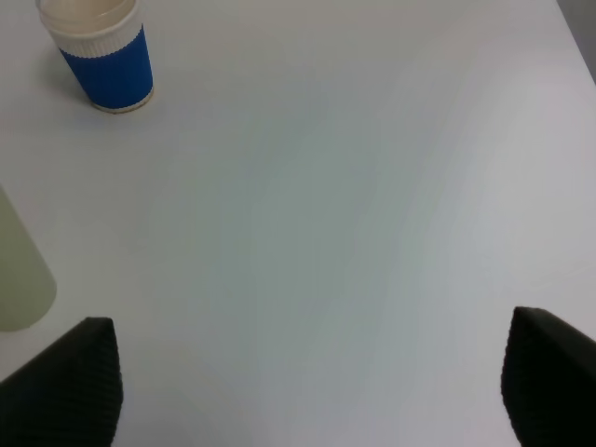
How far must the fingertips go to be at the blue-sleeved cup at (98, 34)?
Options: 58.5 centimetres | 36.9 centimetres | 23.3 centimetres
36.9 centimetres
